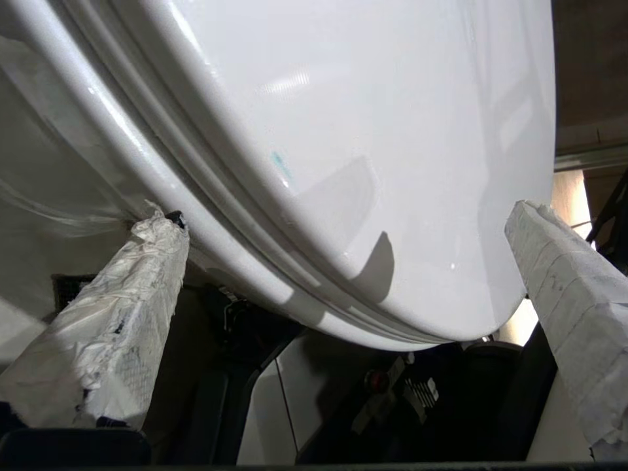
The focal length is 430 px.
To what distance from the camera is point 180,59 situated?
0.110 m

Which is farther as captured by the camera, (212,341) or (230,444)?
(212,341)

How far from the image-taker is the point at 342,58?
5.92 inches

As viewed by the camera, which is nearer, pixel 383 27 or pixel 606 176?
pixel 383 27

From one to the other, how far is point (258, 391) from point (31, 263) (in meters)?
0.312

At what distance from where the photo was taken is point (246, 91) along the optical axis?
121mm

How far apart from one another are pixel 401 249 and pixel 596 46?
5.479ft

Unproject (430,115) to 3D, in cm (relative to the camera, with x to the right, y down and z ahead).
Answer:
(5.2, -5.4, 19.2)

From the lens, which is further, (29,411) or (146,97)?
(146,97)

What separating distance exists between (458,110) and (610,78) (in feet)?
5.213

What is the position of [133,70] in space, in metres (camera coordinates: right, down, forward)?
(-0.051, -0.046, 0.118)

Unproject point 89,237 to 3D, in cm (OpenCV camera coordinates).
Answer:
(-27.4, 0.2, 51.2)

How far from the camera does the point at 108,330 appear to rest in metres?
0.076

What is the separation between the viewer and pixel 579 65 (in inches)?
57.67

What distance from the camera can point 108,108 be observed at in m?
0.126

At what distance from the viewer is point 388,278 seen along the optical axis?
0.548 feet

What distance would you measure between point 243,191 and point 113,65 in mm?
51

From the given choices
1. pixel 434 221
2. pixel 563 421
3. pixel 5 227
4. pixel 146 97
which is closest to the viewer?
pixel 146 97

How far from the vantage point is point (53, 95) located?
0.420ft

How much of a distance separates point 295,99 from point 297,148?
0.015 meters

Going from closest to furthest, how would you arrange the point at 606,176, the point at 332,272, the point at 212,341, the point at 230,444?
1. the point at 332,272
2. the point at 230,444
3. the point at 212,341
4. the point at 606,176

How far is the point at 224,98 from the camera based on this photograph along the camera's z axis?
4.59 inches

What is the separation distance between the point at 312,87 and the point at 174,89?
0.045 metres
